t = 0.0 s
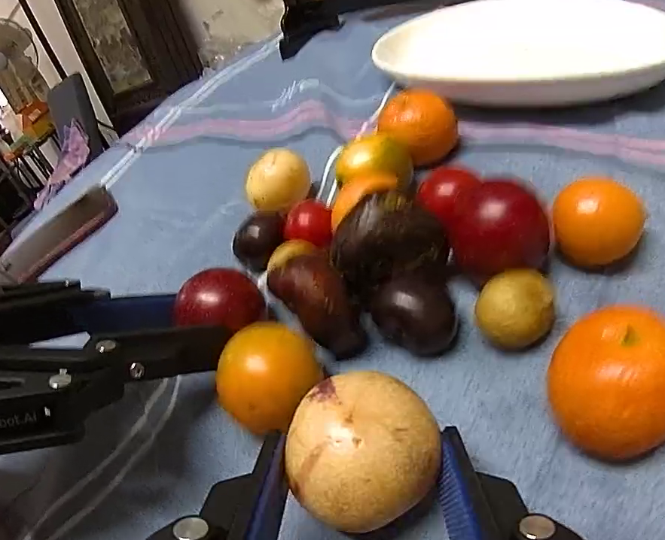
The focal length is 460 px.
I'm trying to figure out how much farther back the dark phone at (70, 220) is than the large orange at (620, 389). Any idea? The dark phone at (70, 220) is farther by 30.5 cm.
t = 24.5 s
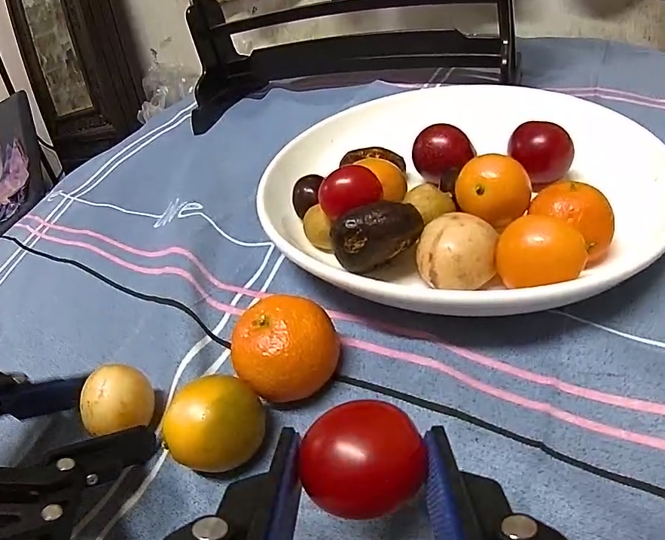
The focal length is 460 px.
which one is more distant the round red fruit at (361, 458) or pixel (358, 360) Pixel (358, 360) is farther.
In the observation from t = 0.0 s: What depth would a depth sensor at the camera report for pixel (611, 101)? I'd estimate 24.1 cm.
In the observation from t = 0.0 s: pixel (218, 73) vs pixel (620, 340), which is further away Pixel (218, 73) is deeper.
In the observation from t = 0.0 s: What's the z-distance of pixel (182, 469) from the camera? I'd say 16.1 cm.
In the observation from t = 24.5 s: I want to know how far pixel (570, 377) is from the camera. Close to 16.5 cm.
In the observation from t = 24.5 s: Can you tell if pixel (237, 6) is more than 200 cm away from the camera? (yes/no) No.
